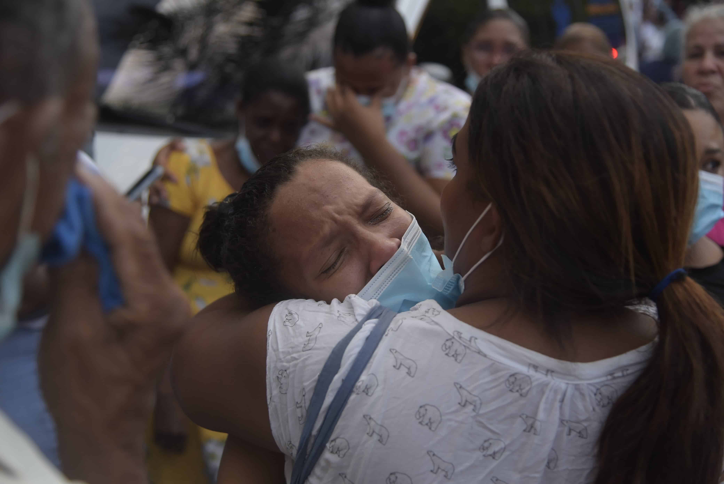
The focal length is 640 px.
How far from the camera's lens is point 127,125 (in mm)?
3598

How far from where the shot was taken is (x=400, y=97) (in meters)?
3.04

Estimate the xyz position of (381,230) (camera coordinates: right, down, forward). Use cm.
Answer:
(5, -3, 168)

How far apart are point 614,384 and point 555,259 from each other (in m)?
0.26

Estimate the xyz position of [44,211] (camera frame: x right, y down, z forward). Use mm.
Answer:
(-336, -32, 677)

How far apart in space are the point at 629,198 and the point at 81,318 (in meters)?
0.90

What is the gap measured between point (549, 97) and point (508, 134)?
0.10 m

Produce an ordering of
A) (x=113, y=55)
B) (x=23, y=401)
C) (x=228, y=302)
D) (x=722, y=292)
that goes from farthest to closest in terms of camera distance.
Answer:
(x=113, y=55), (x=722, y=292), (x=228, y=302), (x=23, y=401)

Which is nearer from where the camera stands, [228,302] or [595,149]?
[595,149]

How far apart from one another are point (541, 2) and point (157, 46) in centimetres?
361

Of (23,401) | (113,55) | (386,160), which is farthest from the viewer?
(113,55)

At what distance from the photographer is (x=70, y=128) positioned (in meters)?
0.68

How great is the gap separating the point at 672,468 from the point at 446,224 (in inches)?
25.4

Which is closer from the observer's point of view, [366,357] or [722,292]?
[366,357]

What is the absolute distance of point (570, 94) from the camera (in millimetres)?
1148

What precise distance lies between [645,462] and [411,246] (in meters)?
0.73

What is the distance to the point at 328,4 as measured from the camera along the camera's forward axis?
411 centimetres

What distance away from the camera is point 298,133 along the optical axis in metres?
3.14

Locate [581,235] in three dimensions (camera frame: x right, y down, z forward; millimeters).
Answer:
(389, -11, 1134)

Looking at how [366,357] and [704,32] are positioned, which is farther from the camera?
[704,32]

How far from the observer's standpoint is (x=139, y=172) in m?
3.21

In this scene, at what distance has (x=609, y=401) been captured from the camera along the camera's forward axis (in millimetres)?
1180

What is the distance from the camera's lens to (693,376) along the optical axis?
1158 millimetres
